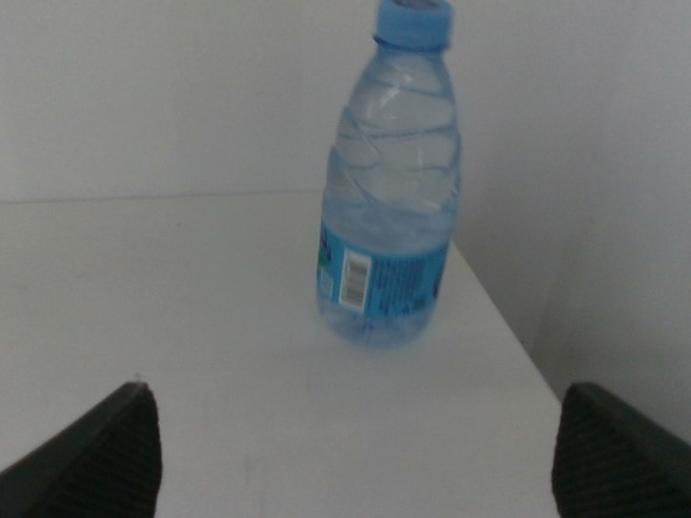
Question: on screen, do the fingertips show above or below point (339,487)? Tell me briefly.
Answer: In the shot, the fingertips are above point (339,487).

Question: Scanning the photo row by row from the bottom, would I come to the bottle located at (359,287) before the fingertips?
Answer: No.

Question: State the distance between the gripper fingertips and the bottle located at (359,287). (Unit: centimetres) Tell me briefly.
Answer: Straight-line range from the fingertips to the bottle: 19.1 centimeters.

